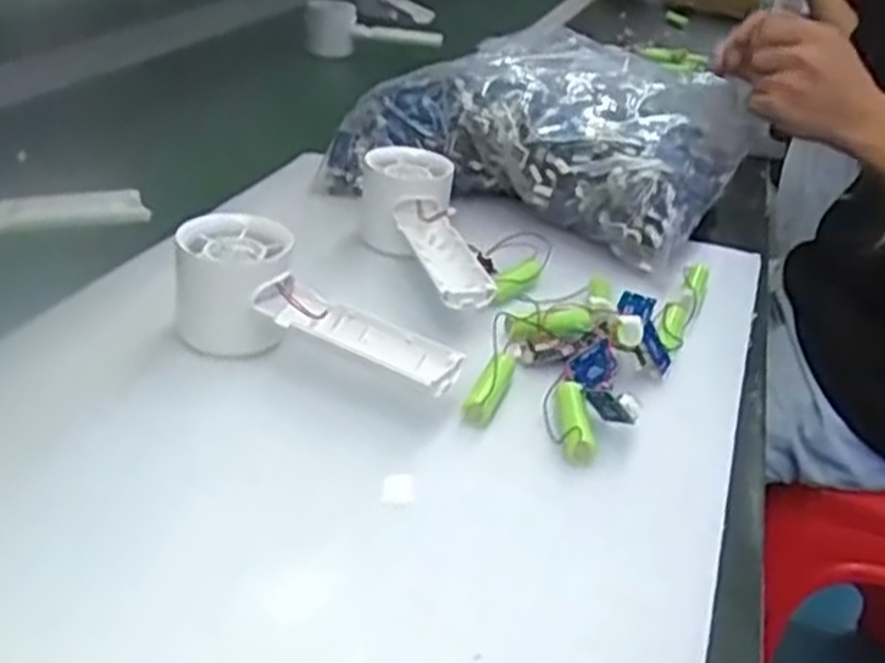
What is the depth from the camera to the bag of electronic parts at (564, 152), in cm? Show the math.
Opposite edges: (365, 92), (729, 183)
Actual size across the view ≈ 30.8 cm
Apparent size = √((729 − 365)² + (183 − 92)²) = 375 px
Focal length ≈ 950 px
Depth = focal length × actual size / apparent size = 950 × 30.8 / 375 = 78.0 cm
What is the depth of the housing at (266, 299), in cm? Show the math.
Opposite edges: (175, 304), (464, 355)
Actual size across the view ≈ 14.9 cm
Apparent size = √((464 − 175)² + (355 − 304)²) = 293 px
Depth = focal length × actual size / apparent size = 950 × 14.9 / 293 = 48.3 cm
